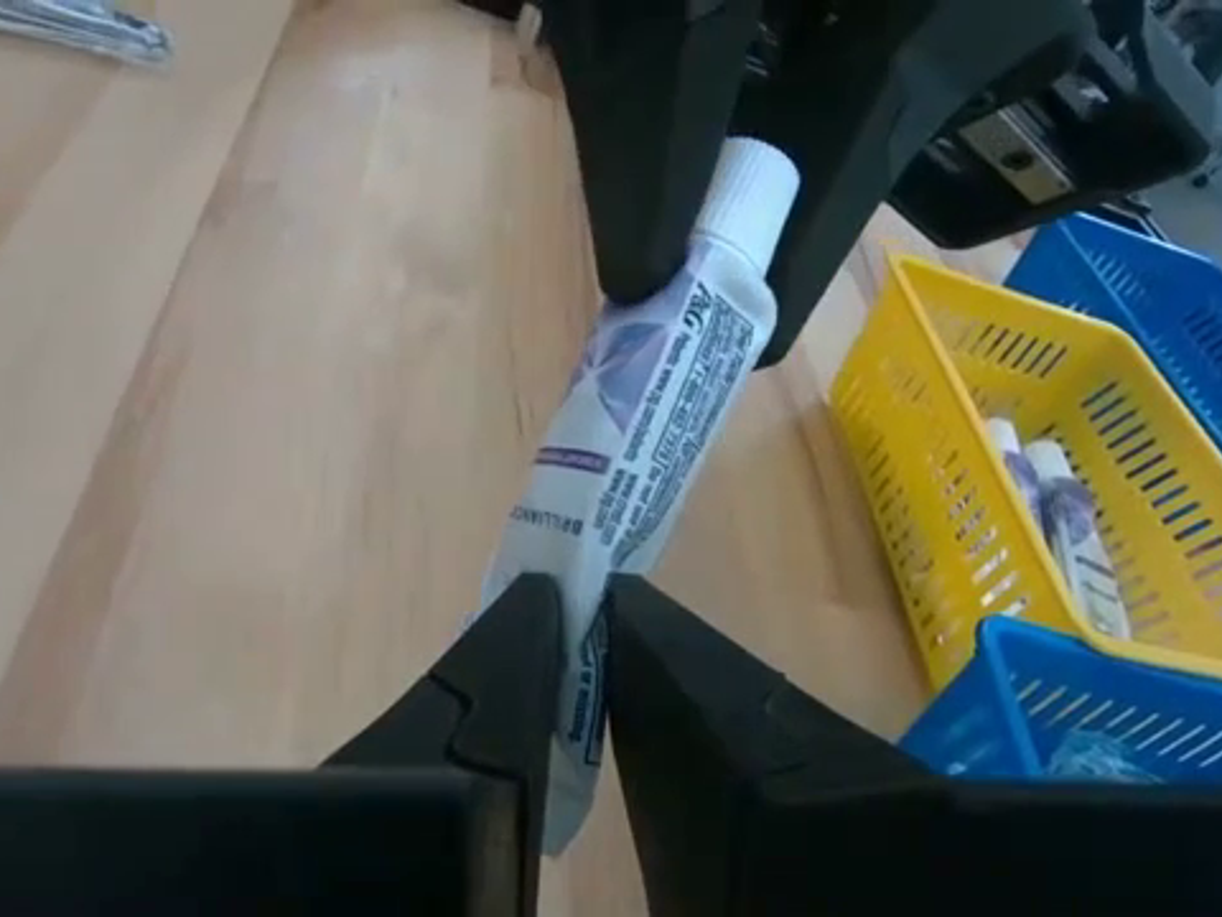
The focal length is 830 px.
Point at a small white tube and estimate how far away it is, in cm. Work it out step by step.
Position in the image: (637, 411)
Edges: (537, 453), (680, 508)
Apparent size = sqrt((680 - 537)^2 + (508 - 453)^2) = 153 px
Real size: about 2.0 cm
Depth = focal length * real size / apparent size = 830 * 2.0 / 153 = 10.8 cm
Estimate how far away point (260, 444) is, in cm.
21.5
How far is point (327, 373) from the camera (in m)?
0.238
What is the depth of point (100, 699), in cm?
16.4
